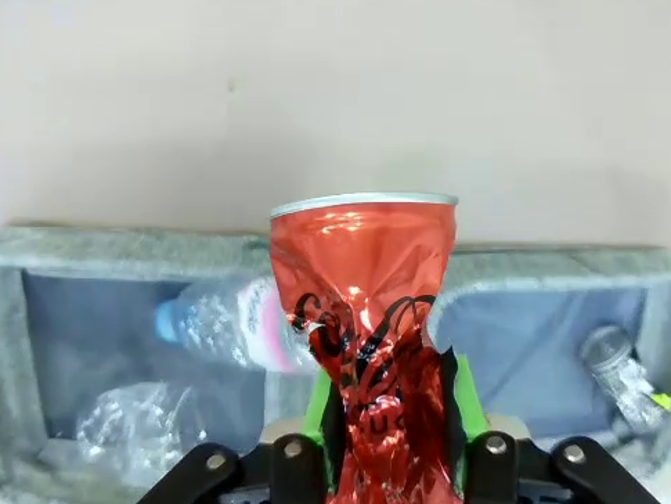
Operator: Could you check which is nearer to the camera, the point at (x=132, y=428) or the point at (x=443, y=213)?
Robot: the point at (x=443, y=213)
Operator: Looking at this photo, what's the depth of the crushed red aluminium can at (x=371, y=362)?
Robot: 0.131 m
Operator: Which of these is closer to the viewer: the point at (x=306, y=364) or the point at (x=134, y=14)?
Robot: the point at (x=306, y=364)
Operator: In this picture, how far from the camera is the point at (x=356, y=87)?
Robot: 0.355 m
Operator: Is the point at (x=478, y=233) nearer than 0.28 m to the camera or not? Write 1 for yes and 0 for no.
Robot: 0
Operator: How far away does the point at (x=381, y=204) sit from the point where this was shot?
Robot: 0.133 m
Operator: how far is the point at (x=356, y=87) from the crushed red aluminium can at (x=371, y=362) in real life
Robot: 0.269 m
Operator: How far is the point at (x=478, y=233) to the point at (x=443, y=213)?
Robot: 0.263 m
